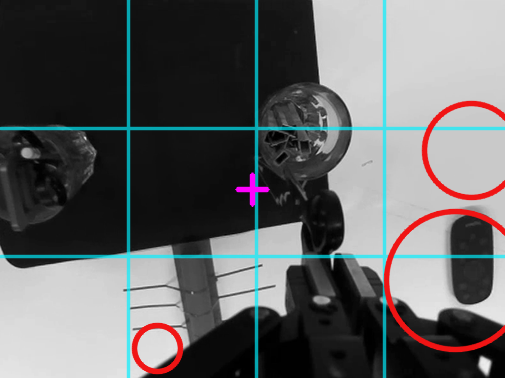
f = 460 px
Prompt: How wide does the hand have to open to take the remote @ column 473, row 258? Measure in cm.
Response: approximately 5.4 cm

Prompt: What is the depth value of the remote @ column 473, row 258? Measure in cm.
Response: approximately 56.6 cm

